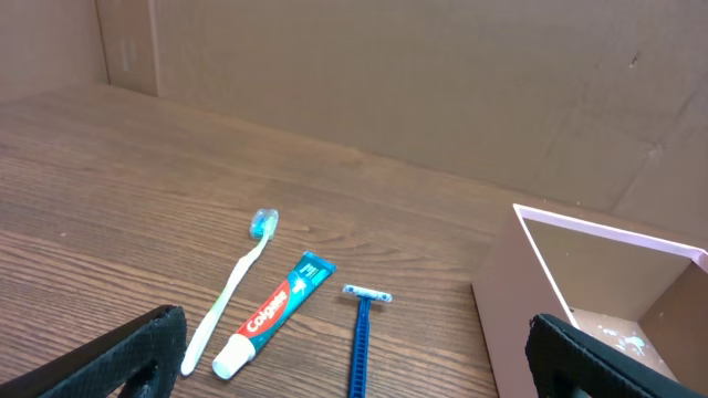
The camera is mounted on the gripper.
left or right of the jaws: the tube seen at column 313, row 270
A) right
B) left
B) left
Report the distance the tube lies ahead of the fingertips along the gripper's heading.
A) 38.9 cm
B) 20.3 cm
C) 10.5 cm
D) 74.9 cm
B) 20.3 cm
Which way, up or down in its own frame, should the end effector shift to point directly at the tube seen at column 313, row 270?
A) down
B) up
A) down
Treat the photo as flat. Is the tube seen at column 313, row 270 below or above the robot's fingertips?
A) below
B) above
B) above
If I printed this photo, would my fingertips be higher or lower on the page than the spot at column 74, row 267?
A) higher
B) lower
B) lower
